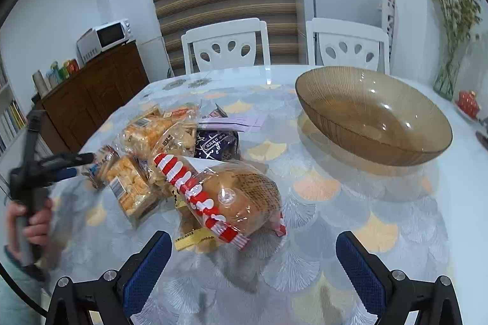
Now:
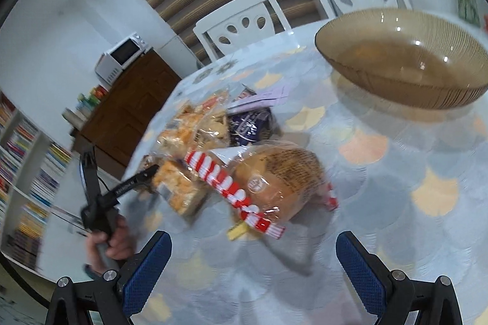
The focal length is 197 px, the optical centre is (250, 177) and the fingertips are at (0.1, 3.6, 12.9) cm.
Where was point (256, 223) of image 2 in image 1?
[222, 231]
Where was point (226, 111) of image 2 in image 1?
[197, 125]
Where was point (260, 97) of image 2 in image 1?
[233, 120]
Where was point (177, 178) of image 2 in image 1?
[132, 177]
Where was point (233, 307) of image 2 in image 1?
[174, 317]
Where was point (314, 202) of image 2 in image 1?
[266, 226]
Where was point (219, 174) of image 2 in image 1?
[189, 181]
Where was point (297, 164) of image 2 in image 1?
[260, 187]
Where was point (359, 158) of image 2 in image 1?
[311, 195]
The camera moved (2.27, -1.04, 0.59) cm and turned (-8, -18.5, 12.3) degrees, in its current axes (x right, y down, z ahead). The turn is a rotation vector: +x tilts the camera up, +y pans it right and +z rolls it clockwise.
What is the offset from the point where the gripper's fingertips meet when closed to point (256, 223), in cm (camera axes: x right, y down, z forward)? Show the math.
Match in image 1: (222, 231)
Lens distortion: small
With the camera's turn undone = (222, 231) rotated by (8, 18.5, -12.3) degrees = (295, 201)
Shift in x = 295 - 256 = 39 px
Pixels from centre = 295 - 250 = 45 px
Depth = (focal length * move right - pixels from centre * move ahead) / shift = (197 * 2.27 - 45 * 0.59) / 39 = (447.19 - 26.55) / 39 = 420.64 / 39 = 10.8 cm
Right of the camera = (x - centre x) * depth / focal length = (256 - 250) * 10.8 / 197 = 0.3 cm
Down from the camera = (y - centre y) * depth / focal length = (223 - 177) * 10.8 / 197 = 2.5 cm
From the fingertips = (right, down, depth) - fingertips = (0.3, 2.5, 10.8) - (0.1, 3.6, 12.9) = (0.2, -1.1, -2.1) cm
Between the fingers? maybe
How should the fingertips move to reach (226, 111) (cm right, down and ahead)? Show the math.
Match in image 1: (197, 125)
Lens distortion: too large to triangulate
Depth ~ 23.8 cm
Right of the camera ~ -3.0 cm
Down from the camera ~ -8.4 cm
From the fingertips = (right, down, depth) - fingertips = (-3.0, -8.4, 23.8) - (0.1, 3.6, 12.9) = (-3.1, -12.0, 10.9) cm
Between the fingers? no
